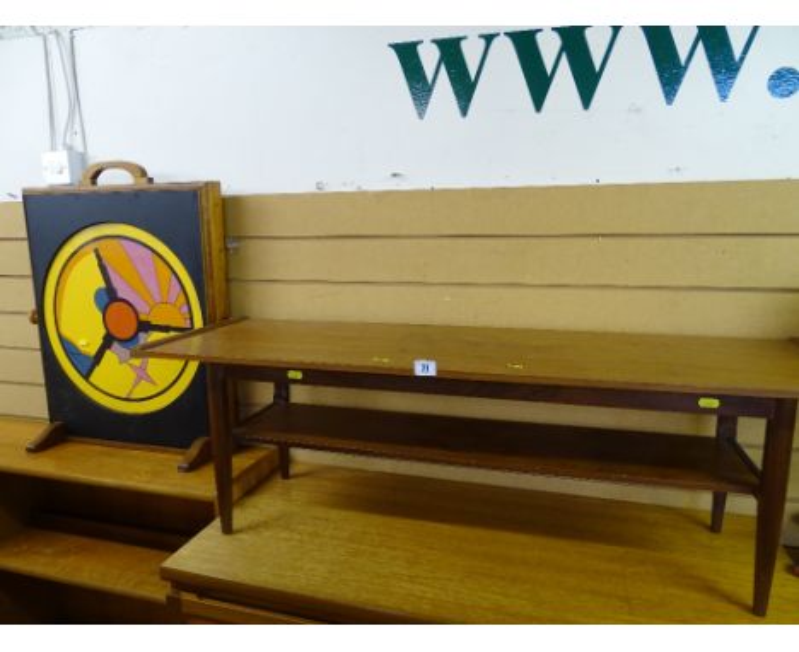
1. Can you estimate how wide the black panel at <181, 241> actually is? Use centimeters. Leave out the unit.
39.4
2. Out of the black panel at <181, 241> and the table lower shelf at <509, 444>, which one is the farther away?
black panel
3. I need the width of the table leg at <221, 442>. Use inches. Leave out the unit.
1.5
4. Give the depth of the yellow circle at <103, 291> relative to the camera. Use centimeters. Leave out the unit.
175.7
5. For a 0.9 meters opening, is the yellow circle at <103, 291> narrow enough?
Yep.
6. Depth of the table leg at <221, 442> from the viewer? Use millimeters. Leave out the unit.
1474
